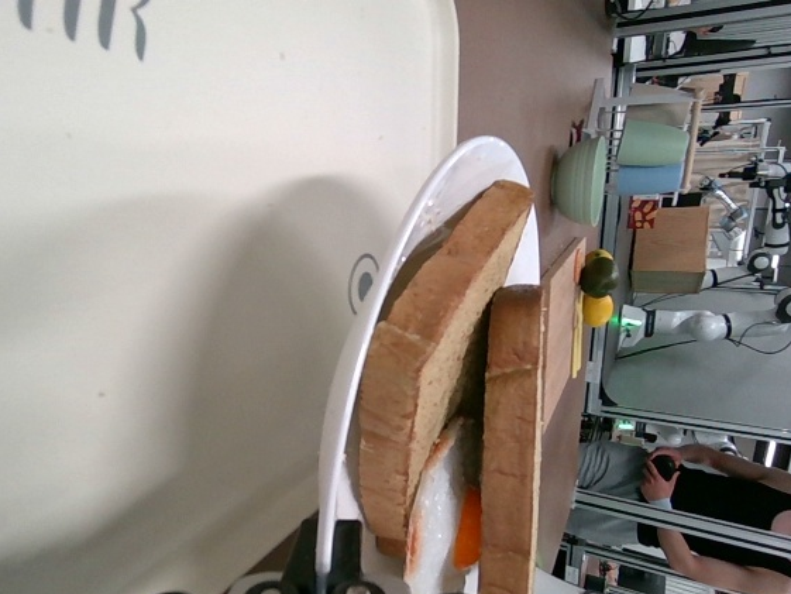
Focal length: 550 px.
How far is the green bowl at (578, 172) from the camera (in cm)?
71.5
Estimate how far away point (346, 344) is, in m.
0.136
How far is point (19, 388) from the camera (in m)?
0.141
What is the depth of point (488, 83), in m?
0.467
